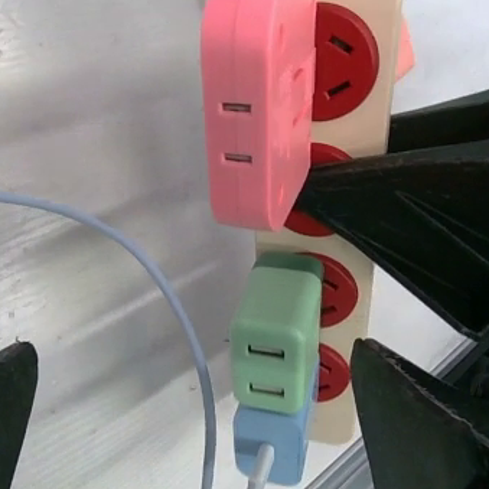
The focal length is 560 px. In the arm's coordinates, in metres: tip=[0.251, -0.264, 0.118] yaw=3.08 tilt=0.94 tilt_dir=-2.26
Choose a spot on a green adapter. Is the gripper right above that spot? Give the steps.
Green adapter: at (276, 322)
Spot straight below the gripper: (38, 285)
Offset right in the picture ~ 0.042 m
Offset up in the picture ~ -0.002 m
Picture right, in the arm's axes = (cos(yaw), sin(yaw)) = (cos(3.08), sin(3.08)) = (-0.998, 0.062)
Picture up, in the arm's axes = (-sin(yaw), cos(yaw)) = (-0.062, -0.998)
Move = offset right * picture right + offset up * picture up = 0.042 * (-0.998, 0.062) + (-0.002) * (-0.062, -0.998) = (-0.042, 0.005) m
Goal = tip + move = (0.251, -0.264) + (-0.042, 0.005) = (0.209, -0.259) m
Length of the move = sqrt((-0.042)**2 + 0.005**2) = 0.042 m
Lined up (within 0.02 m)? 0.042 >= 0.02, so no
